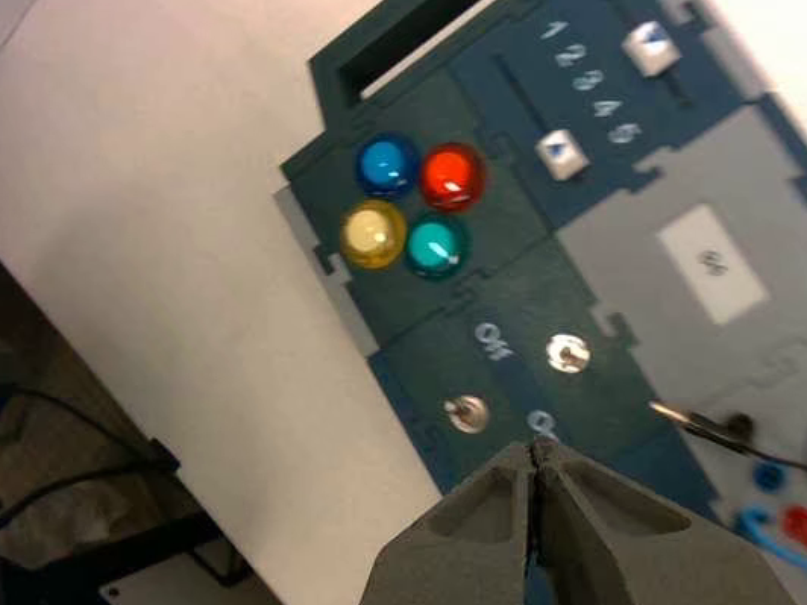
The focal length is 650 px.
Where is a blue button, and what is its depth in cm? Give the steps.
Position in the image: (387, 163)
Edges: (357, 165), (419, 165)
Size in the image = 419 - 357 = 62 px
Real size: about 3.0 cm
Distance = focal length * real size / size in the image = 650 * 3.0 / 62 = 31.5 cm
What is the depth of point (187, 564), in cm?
63.0
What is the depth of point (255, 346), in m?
0.429
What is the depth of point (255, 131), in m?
0.432
